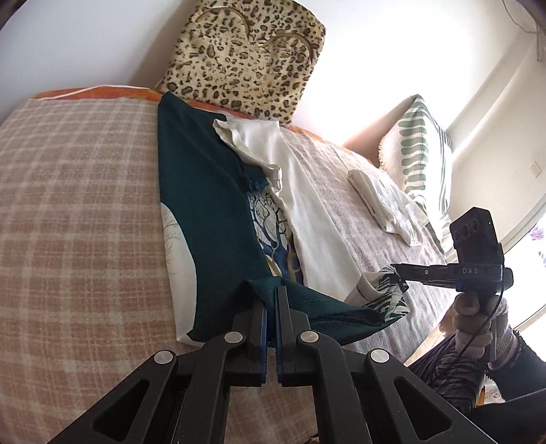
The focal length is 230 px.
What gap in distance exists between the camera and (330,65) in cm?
59.3

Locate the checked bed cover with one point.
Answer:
(73, 210)

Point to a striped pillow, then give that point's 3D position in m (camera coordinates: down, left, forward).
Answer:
(418, 148), at (-0.324, -0.626, 0.791)

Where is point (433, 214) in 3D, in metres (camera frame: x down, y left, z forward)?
(-0.051, -0.863, 0.994)

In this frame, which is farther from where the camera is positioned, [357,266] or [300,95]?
[300,95]

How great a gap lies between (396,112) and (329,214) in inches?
31.77

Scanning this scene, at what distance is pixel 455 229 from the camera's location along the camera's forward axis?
0.262m

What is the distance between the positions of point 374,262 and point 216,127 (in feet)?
1.222

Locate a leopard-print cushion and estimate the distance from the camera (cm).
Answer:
(246, 56), 44.7 cm

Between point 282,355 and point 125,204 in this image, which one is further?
point 125,204

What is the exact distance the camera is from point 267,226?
285 millimetres

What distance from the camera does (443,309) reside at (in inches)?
16.46

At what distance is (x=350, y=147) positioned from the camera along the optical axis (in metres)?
0.942

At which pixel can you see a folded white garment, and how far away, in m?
(382,199), 0.490 m

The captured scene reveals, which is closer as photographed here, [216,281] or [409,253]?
[216,281]

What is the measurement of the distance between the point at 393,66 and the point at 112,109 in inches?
36.10

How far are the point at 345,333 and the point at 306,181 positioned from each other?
0.303 m

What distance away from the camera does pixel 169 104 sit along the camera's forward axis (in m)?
0.355

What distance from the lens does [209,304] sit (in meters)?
0.181

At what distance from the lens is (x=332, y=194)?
439 mm

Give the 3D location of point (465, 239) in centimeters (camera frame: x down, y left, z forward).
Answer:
(2.1, -27.6, 23.7)
